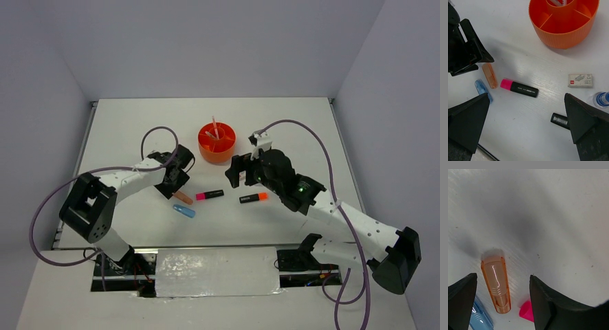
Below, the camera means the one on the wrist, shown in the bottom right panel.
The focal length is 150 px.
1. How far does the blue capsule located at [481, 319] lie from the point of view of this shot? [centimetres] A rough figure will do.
Roughly 20 centimetres from the viewpoint.
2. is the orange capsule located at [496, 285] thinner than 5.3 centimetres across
yes
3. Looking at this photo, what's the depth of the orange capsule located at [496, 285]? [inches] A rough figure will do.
Somewhere near 7 inches.
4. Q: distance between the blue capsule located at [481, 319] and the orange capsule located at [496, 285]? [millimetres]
It comes to 60 millimetres.
